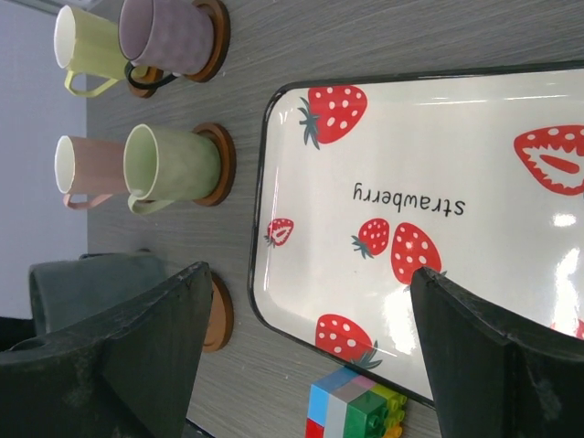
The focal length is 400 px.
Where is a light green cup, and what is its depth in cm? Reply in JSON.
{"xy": [171, 155], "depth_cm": 44.2}
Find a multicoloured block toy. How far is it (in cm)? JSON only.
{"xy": [354, 407], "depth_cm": 31.2}
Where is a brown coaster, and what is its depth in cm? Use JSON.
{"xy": [222, 46], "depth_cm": 49.3}
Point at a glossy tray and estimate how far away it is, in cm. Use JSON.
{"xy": [492, 174], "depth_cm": 29.6}
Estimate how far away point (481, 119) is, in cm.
30.0
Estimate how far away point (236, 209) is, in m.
0.499
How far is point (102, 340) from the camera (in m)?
0.077
